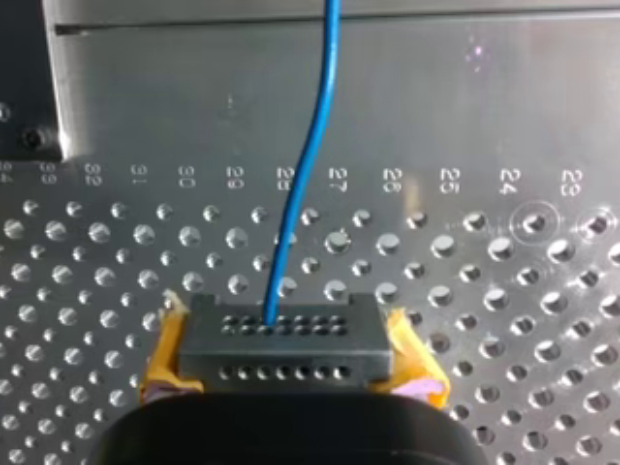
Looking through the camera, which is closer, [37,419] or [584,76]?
[584,76]

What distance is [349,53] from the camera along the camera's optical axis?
0.677 feet

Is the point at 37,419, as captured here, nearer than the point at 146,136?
No

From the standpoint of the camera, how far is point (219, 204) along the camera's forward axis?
230 mm

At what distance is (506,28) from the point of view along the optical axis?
19.7 centimetres

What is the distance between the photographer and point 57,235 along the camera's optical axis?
24.6cm

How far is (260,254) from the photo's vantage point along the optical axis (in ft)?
0.764

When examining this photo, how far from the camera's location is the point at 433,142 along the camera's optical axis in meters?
0.211

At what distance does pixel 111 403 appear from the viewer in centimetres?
26.6

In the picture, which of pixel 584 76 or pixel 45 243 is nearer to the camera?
pixel 584 76

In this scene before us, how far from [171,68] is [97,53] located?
3.0cm

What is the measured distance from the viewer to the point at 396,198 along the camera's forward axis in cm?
21.8

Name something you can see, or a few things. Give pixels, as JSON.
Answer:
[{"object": "blue cable", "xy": [301, 183]}, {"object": "small black connector block", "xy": [281, 340]}]

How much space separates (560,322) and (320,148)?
4.34 inches

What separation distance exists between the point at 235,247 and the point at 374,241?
5.6 centimetres

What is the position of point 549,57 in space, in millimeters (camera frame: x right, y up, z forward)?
(78, 57, 198)

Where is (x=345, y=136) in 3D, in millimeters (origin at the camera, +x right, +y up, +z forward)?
(13, 35, 215)

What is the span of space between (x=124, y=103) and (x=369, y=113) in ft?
0.307
